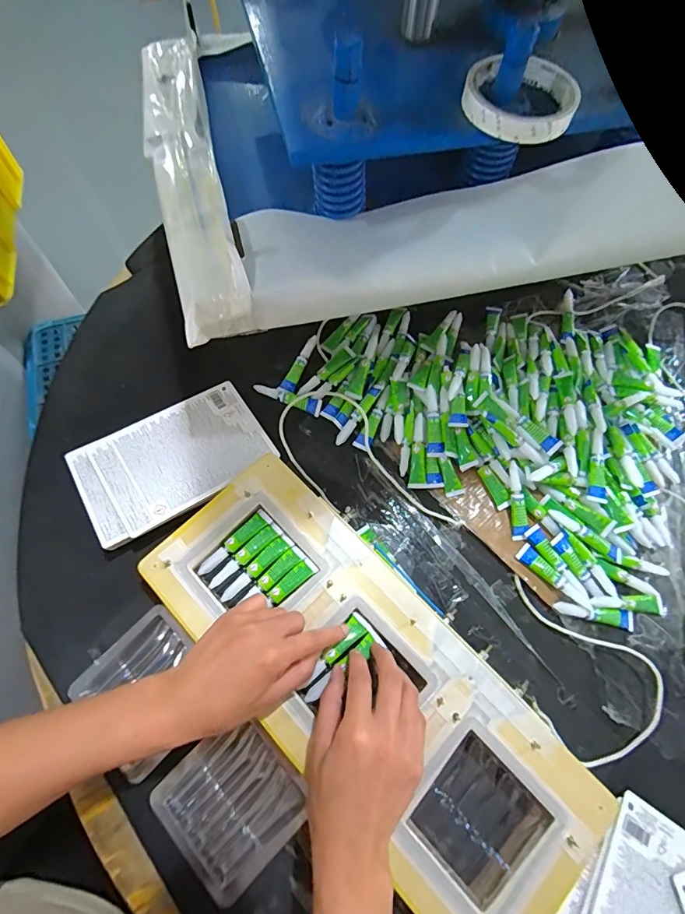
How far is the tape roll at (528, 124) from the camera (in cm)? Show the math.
Endpoints: (461, 98), (581, 98)
Real size ≈ 9.8 cm
Size in the image = 581 − 461 = 120 px
Focal length ≈ 440 px
Distance = focal length × real size / size in the image = 440 × 9.8 / 120 = 35.9 cm
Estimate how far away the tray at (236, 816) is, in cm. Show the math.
Endpoints: (188, 753), (271, 861)
Real size ≈ 11.5 cm
Size in the image = √((271 − 188)² + (861 − 753)²) = 136 px
Distance = focal length × real size / size in the image = 440 × 11.5 / 136 = 37.2 cm
